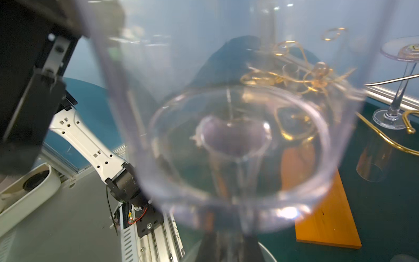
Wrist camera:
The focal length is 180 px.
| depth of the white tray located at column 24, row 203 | 0.684 m |
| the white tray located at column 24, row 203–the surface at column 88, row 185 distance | 0.184 m |
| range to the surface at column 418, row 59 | 0.182 m |
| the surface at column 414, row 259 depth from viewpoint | 0.322 m |
